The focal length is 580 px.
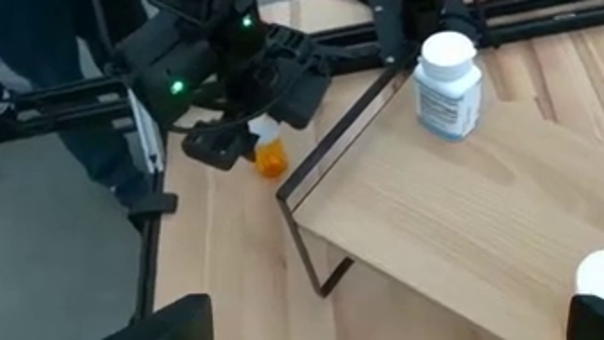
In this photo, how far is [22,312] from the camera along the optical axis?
1.697 meters

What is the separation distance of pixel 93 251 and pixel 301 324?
4.454ft

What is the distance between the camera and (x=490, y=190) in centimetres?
46.0

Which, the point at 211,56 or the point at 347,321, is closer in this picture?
the point at 211,56

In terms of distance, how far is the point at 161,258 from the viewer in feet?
2.205

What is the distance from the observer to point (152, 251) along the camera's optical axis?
68.1 centimetres

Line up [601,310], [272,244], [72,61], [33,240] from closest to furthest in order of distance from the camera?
[601,310] < [272,244] < [72,61] < [33,240]

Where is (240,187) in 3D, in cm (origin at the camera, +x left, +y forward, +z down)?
(7.3, 71.1, 2.2)

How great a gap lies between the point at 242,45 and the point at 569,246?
0.315 m

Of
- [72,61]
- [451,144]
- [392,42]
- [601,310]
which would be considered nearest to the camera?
[601,310]

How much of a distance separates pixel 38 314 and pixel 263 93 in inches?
55.82

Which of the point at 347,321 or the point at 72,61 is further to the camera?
the point at 72,61

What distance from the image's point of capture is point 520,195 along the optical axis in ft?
1.480

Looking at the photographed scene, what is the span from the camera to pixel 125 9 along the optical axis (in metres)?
0.706

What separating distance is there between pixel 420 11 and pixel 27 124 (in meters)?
0.564

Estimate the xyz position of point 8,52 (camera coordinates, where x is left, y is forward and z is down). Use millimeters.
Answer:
(669, 1394, -264)

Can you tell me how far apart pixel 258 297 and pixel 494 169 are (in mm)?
284

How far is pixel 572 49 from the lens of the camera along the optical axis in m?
0.734

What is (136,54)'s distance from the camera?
463 millimetres

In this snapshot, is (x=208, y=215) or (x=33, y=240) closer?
(x=208, y=215)

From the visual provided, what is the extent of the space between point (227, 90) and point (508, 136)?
0.258m

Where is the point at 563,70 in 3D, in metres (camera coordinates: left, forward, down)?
(-0.330, 0.716, -0.124)

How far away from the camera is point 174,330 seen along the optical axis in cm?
8.8
